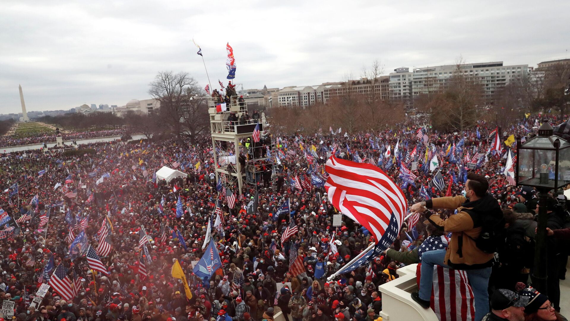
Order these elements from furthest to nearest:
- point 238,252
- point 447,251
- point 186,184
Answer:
1. point 186,184
2. point 238,252
3. point 447,251

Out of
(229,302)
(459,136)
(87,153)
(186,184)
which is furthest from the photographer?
(87,153)

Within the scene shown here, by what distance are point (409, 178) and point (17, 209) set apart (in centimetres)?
2408

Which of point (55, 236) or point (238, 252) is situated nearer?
point (238, 252)

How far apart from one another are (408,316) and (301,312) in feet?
12.5

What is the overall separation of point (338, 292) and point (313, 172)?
539 inches

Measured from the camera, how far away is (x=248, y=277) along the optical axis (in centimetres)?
986

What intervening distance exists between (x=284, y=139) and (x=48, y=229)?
29671mm

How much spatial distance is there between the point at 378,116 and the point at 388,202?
43.3 meters

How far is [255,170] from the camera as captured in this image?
21.7 meters

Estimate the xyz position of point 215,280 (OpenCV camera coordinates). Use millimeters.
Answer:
(-1890, 3289, 9719)

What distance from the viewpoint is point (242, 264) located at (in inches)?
439

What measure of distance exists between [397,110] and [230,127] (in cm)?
4555

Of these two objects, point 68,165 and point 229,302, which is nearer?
point 229,302

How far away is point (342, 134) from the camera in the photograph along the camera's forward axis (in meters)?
52.0

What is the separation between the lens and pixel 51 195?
85.3ft

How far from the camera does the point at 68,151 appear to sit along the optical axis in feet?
185

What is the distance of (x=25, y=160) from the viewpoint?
48812 millimetres

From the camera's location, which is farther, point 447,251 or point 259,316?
point 259,316

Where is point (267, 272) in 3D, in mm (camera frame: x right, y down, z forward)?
(-514, 3264, 10336)

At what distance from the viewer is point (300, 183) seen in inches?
723

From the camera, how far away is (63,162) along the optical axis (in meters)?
44.2

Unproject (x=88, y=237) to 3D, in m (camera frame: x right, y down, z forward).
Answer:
(-8.63, 3.38, 15.55)
